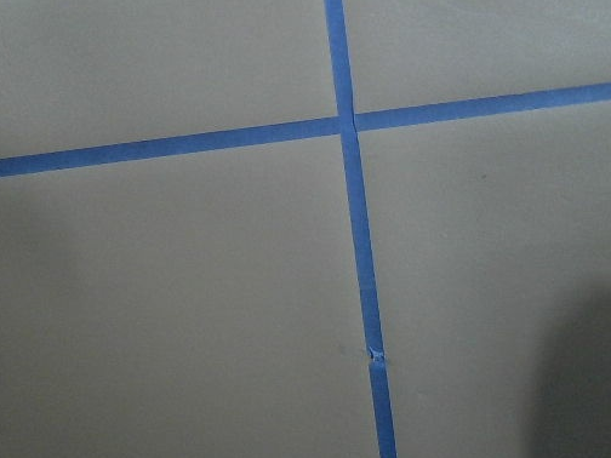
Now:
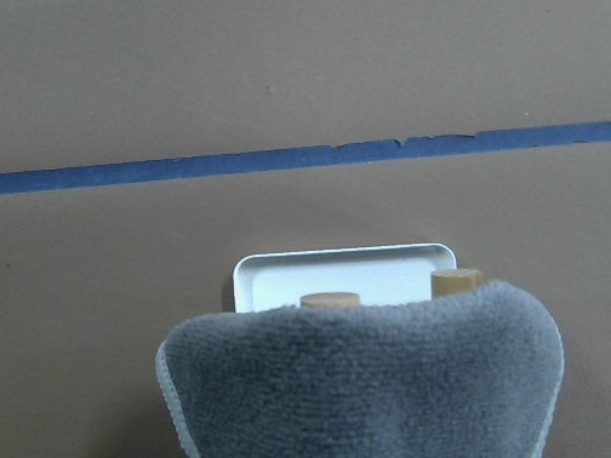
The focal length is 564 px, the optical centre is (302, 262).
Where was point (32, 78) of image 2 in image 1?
[506, 17]
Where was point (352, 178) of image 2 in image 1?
out of view
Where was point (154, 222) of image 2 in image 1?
[604, 135]
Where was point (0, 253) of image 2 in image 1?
[478, 166]
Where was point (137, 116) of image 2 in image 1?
[592, 47]
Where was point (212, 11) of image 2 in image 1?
out of view
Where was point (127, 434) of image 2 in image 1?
[580, 317]
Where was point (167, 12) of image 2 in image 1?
out of view
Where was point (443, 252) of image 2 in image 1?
out of view
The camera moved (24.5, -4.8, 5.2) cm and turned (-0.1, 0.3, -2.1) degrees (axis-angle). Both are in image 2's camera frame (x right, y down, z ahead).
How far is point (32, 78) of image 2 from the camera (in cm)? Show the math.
Match in image 1: (506, 17)
Lens distortion: small
With the camera's turn undone = (506, 17) rotated by (0.1, -0.3, 2.1) degrees = (512, 24)
Parallax in x = 512 - 32 = 480 px
Pixels from centre = 512 - 302 = 210 px
Depth = (focal length · move right - pixels from centre · move ahead) / parallax = (564 · 24.5 - 210 · 5.2) / 480 = (13818 - 1092) / 480 = 12726 / 480 = 26.5 cm
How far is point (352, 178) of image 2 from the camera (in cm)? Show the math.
Match in image 1: out of view, so can't triangulate
Depth by eye ≈ 27.2 cm
